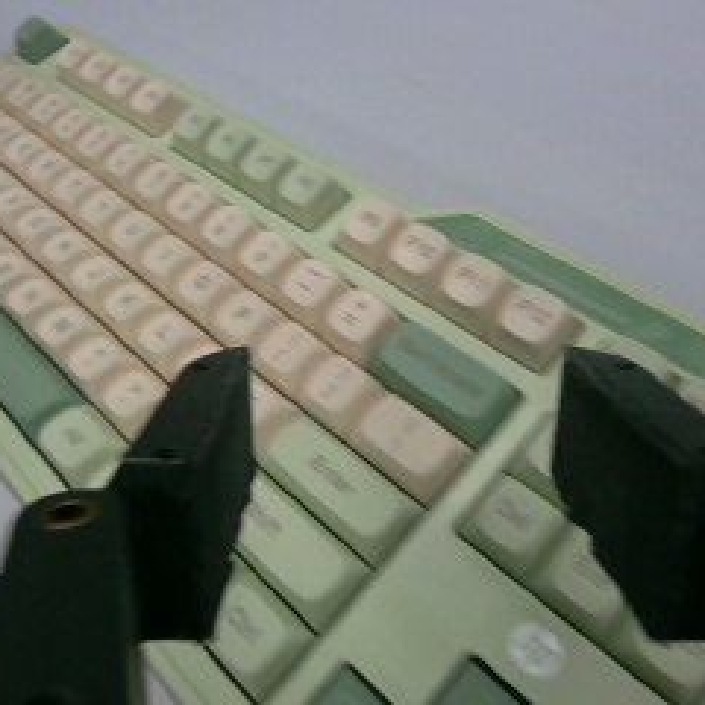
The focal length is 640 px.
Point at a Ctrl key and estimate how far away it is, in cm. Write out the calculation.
Position in the image: (265, 638)
Edges: (220, 660), (277, 604)
Span in the image = sqrt((277 - 220)**2 + (660 - 604)**2) = 80 px
True span ~ 1.6 cm
Distance = focal length * true span / span in the image = 640 * 1.6 / 80 = 12.8 cm
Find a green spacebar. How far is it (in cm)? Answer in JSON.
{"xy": [30, 389], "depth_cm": 18.4}
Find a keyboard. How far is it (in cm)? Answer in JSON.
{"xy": [83, 230], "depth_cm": 22.5}
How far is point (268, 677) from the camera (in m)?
0.135
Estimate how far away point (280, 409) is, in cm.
16.7
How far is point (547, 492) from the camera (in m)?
0.145
